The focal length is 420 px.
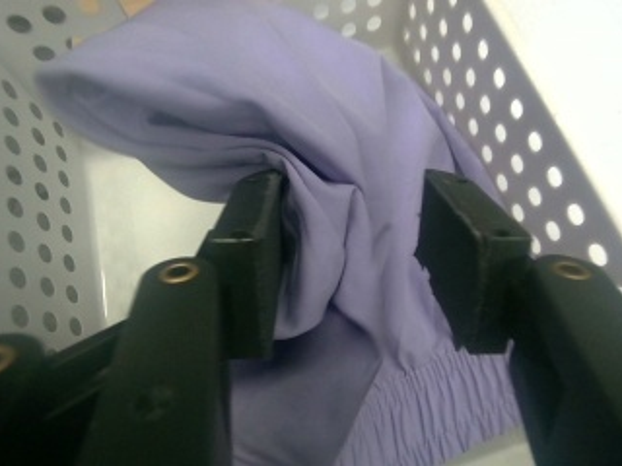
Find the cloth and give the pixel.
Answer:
(327, 175)

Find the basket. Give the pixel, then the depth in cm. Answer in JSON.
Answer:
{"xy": [4, 185], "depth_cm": 17.0}

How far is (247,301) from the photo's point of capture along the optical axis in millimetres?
82

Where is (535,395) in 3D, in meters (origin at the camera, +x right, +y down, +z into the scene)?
(0.038, 0.028, 0.070)

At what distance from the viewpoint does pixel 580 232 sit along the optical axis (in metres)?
0.138

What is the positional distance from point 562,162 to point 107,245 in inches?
8.30

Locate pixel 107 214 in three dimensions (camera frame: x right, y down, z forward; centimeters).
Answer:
(-10.8, -1.0, 22.9)

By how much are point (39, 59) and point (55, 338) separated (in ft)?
0.421

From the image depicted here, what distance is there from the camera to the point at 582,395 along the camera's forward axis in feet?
0.183

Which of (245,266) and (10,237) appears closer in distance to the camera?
(245,266)

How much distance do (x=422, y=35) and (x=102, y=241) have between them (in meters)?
0.196

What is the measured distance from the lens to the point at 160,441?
48 mm

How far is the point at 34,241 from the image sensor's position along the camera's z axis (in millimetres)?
177

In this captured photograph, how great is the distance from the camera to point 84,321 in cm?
19.6

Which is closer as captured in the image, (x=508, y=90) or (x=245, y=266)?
(x=245, y=266)

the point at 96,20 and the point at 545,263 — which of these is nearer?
the point at 545,263

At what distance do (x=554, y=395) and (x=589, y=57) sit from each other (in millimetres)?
256

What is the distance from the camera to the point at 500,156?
173mm

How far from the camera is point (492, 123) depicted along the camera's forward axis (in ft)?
0.564
